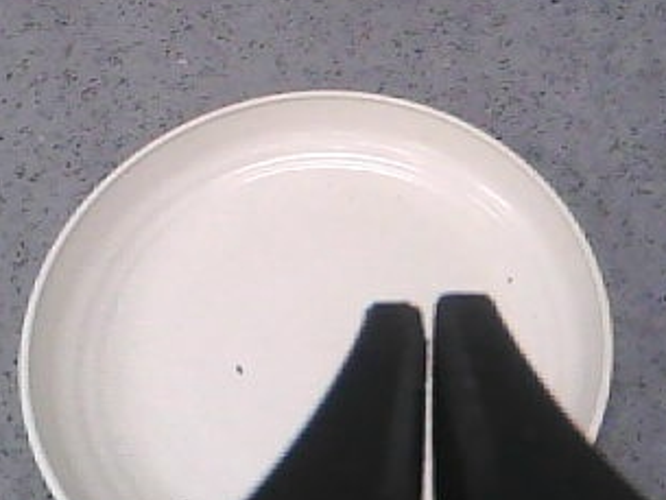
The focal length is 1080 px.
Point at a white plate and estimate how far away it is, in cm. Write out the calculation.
Pixel: (204, 291)
Edge pixels: (23, 401), (572, 219)
Size in pixels = √((572 - 23)² + (401 - 219)²) = 578 px
Physical size ≈ 19.8 cm
Distance = focal length × physical size / size in pixels = 1080 × 19.8 / 578 = 37.0 cm
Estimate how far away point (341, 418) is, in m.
0.09
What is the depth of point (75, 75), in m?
0.47
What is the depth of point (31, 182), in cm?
43.4
